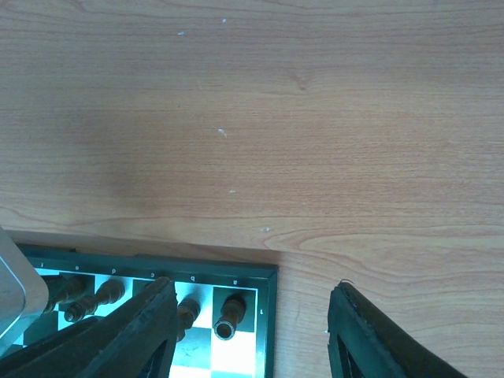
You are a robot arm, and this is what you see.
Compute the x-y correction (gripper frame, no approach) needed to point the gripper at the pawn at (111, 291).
Move the gripper 10.6 centimeters to the left and 9.4 centimeters down.
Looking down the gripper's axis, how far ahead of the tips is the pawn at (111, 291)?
About 9.6 centimeters along the axis.
